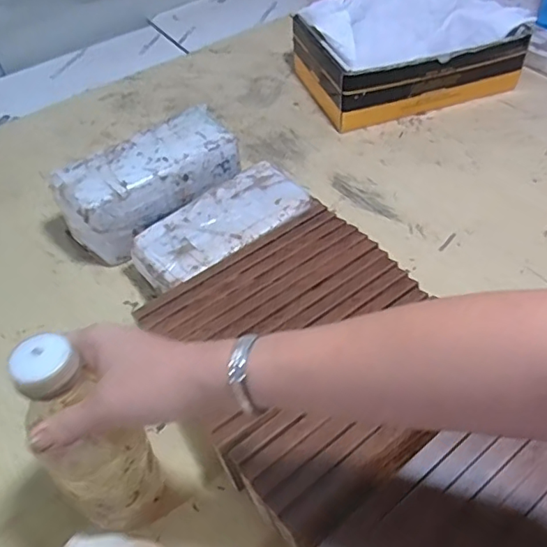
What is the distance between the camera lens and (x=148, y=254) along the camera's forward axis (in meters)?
0.597

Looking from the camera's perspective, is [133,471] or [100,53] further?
[100,53]

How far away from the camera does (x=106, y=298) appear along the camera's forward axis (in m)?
0.639

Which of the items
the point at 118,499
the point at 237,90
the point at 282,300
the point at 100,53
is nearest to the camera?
the point at 118,499

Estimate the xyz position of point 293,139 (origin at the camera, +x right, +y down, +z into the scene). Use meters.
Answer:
(0.031, -0.207, 0.830)

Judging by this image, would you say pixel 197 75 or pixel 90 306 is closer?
pixel 90 306

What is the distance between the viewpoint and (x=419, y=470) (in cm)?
40.7

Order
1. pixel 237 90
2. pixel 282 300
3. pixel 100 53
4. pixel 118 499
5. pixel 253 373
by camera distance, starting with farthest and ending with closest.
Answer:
pixel 100 53 → pixel 237 90 → pixel 282 300 → pixel 118 499 → pixel 253 373

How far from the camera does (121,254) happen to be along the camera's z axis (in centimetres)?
65.4

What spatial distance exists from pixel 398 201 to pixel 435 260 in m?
0.112

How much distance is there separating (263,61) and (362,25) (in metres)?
0.229

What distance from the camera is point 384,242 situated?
66.1 cm

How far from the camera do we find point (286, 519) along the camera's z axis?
0.401m

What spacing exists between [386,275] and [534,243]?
0.220 meters

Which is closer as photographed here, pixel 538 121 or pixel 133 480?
pixel 133 480

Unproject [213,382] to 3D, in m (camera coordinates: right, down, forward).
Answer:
(-0.035, 0.063, 0.314)

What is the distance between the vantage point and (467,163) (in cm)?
75.8

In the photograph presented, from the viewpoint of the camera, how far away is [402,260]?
645 mm

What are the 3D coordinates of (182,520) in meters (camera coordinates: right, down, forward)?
(-0.078, 0.210, 0.460)

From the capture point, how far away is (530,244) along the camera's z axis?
64.2 centimetres

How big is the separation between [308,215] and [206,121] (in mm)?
204

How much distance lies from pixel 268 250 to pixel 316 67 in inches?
16.03

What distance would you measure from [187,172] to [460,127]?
0.439 metres
